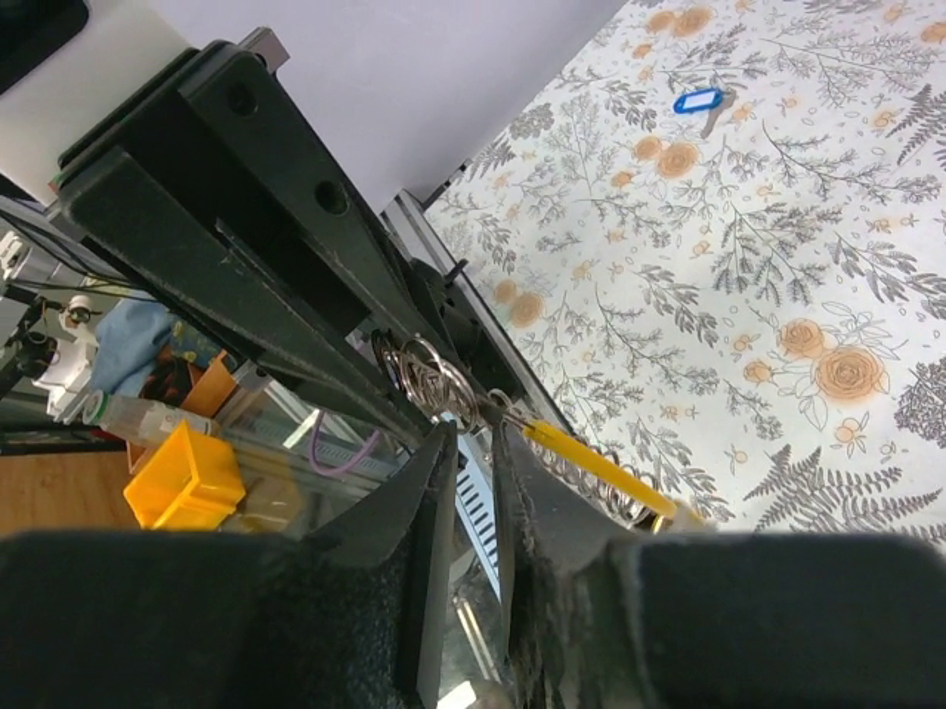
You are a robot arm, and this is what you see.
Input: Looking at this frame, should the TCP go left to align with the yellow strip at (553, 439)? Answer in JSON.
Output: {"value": false}
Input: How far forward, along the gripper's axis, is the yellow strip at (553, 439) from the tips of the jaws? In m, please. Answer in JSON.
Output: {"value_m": 0.008}
